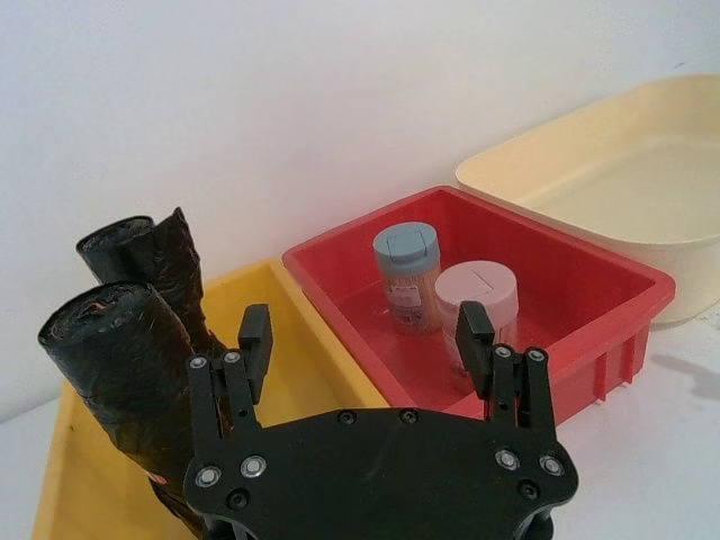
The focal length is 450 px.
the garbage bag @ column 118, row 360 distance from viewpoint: 17.7 cm
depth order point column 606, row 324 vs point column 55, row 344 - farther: point column 606, row 324
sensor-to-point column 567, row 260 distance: 31.4 cm
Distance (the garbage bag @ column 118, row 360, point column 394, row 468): 13.1 cm
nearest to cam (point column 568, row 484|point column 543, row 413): point column 568, row 484
